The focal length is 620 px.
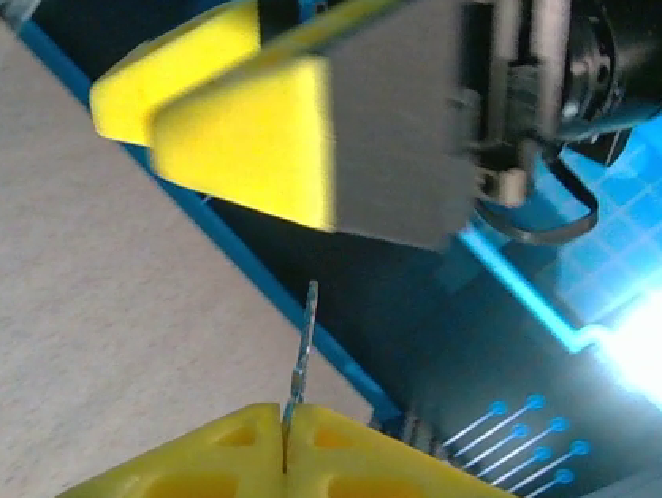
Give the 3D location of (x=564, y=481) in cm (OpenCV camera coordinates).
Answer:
(27.8, 27.7, 77.7)

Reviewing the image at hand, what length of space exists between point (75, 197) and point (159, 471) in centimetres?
56.8

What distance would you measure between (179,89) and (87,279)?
391mm

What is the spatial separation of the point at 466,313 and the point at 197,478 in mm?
693

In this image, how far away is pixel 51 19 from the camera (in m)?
0.77

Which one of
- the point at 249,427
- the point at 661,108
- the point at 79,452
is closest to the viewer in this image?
the point at 249,427

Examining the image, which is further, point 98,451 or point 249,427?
point 98,451

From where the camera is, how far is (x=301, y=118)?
11.7cm

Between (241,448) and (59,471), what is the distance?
375 mm

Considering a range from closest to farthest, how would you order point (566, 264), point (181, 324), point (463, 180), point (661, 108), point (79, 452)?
1. point (463, 180)
2. point (661, 108)
3. point (79, 452)
4. point (181, 324)
5. point (566, 264)

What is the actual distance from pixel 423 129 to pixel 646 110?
0.425 feet

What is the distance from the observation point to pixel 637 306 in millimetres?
695

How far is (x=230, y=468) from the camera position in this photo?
72 mm

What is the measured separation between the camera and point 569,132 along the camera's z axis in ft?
0.66

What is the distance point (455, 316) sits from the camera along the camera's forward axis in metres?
0.74

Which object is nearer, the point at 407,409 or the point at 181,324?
the point at 181,324

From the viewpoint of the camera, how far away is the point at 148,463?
7.2cm

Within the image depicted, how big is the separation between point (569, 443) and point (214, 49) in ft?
2.36

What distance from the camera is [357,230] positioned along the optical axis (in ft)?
0.44

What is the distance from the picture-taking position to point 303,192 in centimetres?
12.3

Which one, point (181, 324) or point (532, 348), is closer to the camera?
point (181, 324)

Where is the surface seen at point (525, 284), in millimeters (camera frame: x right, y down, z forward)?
(216, 39, 715)

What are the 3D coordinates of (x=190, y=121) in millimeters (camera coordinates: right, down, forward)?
(-29, -26, 122)
